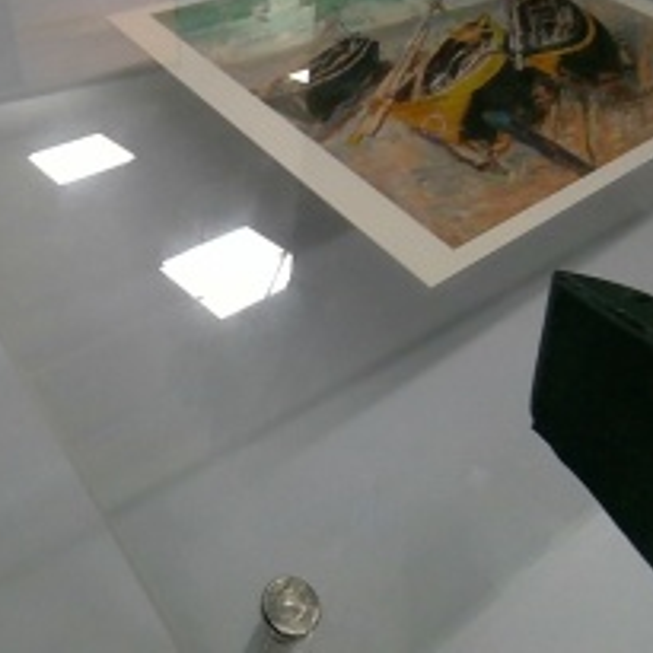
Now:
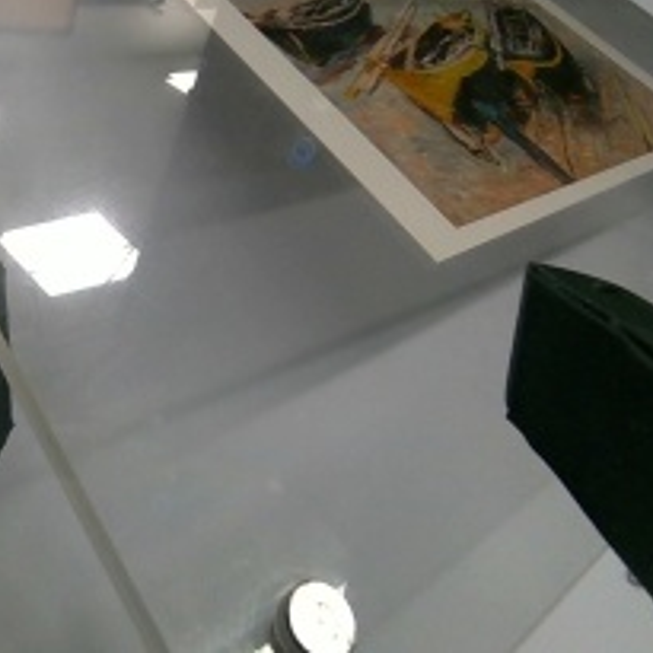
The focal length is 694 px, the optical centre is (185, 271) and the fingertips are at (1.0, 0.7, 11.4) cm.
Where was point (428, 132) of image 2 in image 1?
[431, 159]
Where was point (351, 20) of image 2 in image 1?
[357, 64]
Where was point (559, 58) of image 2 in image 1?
[590, 37]
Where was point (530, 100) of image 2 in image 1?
[550, 94]
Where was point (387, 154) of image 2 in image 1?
[385, 193]
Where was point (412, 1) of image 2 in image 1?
[424, 23]
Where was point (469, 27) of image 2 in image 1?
[487, 32]
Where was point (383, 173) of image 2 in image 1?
[381, 212]
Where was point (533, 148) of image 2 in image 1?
[549, 145]
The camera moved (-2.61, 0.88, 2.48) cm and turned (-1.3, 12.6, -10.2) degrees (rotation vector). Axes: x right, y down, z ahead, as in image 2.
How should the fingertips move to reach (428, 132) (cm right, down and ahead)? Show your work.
In image 1: (431, 159)
Lens distortion: small
With the camera's turn undone = (431, 159) rotated by (1.3, -12.6, 10.2) degrees = (287, 179)
Disparity in x = 287 - 428 = -141 px
Pixels from centre = 287 - 185 = 102 px
Depth = (focal length * move right - pixels from centre * move ahead) / disparity = (694 * (-2.61) - 102 * 2.48) / (-141) = (-1811.34 - 252.96) / (-141) = -2064.3 / (-141) = 14.6 cm
Right of the camera = (x - centre x) * depth / focal length = (428 - 185) * 14.6 / 694 = 5.1 cm
Down from the camera = (y - centre y) * depth / focal length = (132 - 271) * 14.6 / 694 = -2.9 cm
From the fingertips = (right, down, depth) - fingertips = (5.1, -2.9, 14.6) - (1.0, 0.7, 11.4) = (4.1, -3.6, 3.2) cm
Between the fingers? no
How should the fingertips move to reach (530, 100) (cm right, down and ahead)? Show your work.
In image 1: (550, 94)
Lens distortion: small
With the camera's turn undone = (550, 94) rotated by (1.3, -12.6, 10.2) degrees = (399, 143)
Disparity in x = 399 - 530 = -131 px
Pixels from centre = 399 - 185 = 214 px
Depth = (focal length * move right - pixels from centre * move ahead) / disparity = (694 * (-2.61) - 214 * 2.48) / (-131) = (-1811.34 - 530.72) / (-131) = -2342.06 / (-131) = 17.9 cm
Right of the camera = (x - centre x) * depth / focal length = (530 - 185) * 17.9 / 694 = 8.9 cm
Down from the camera = (y - centre y) * depth / focal length = (100 - 271) * 17.9 / 694 = -4.4 cm
From the fingertips = (right, down, depth) - fingertips = (8.9, -4.4, 17.9) - (1.0, 0.7, 11.4) = (7.9, -5.1, 6.5) cm
Between the fingers? no
